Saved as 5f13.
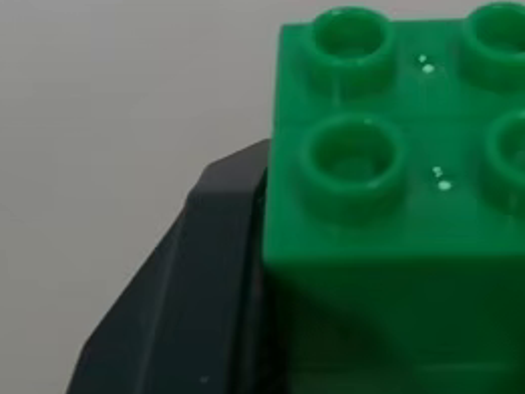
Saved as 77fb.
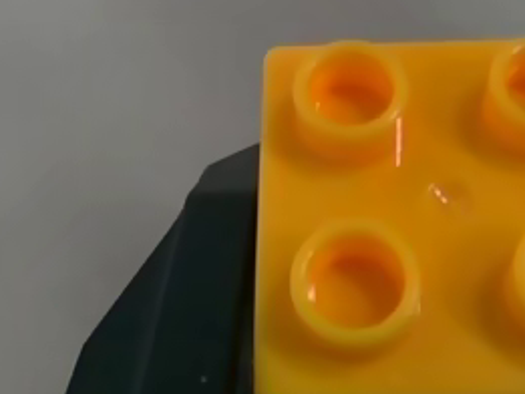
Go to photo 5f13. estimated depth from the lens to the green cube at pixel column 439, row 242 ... 7 centimeters.
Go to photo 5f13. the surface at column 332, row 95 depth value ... 8 centimeters.
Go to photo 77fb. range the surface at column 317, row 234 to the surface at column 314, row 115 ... 1 centimeter.
